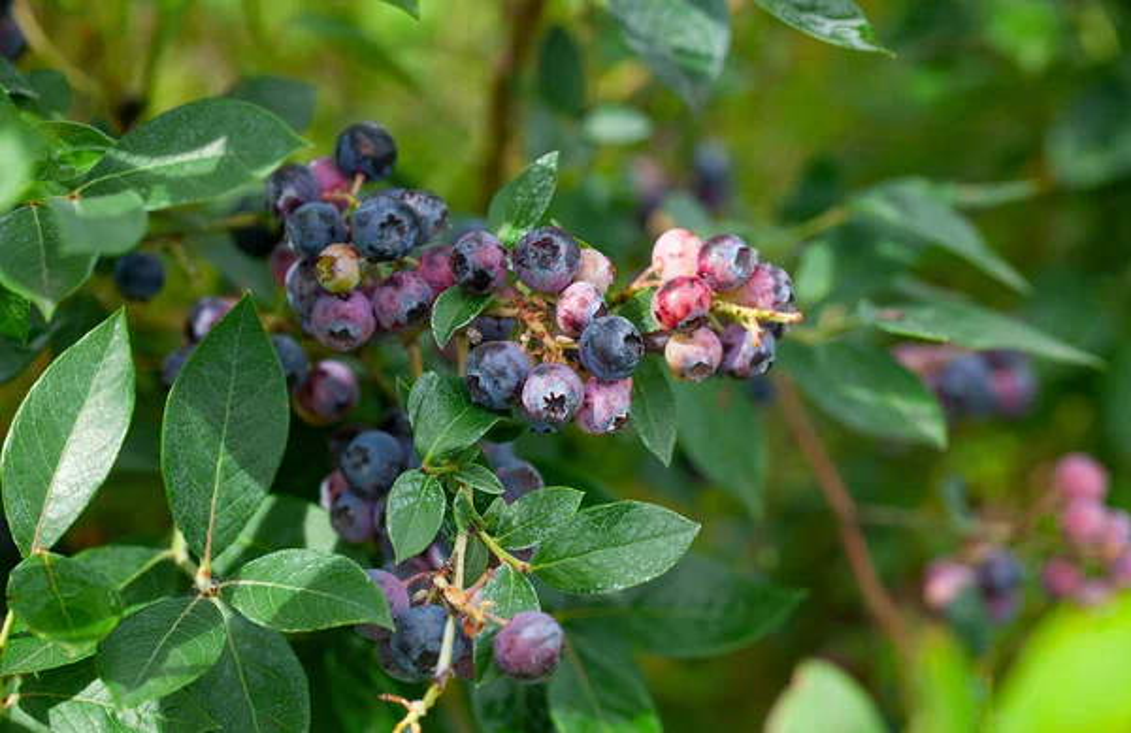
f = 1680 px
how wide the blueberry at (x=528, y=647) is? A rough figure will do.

14 millimeters

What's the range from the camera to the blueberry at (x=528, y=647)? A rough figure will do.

310 millimeters

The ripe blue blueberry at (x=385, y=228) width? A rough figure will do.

14 millimeters

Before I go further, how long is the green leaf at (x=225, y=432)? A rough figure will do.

55 millimeters

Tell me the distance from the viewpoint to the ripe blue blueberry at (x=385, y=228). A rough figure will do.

341 millimeters

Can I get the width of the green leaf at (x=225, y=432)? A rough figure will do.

25 millimeters

